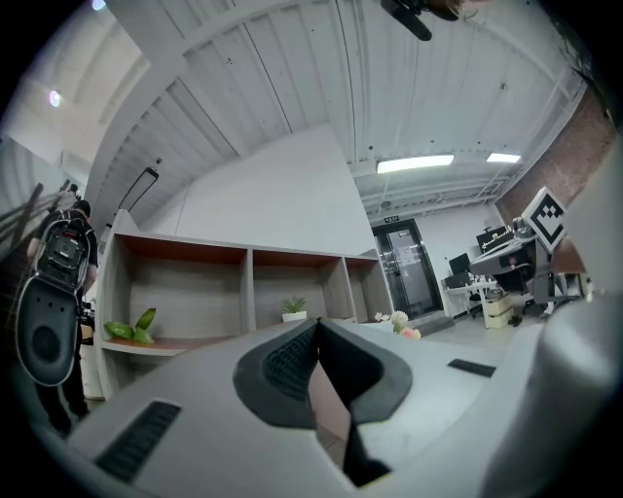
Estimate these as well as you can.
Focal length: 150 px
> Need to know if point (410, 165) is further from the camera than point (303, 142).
yes
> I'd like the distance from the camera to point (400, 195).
The depth of point (400, 195) is 2.47 meters.
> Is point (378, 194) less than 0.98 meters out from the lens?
no
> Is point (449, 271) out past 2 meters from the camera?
yes
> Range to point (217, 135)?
From where the picture was taken, point (217, 135) is about 1.25 meters away.
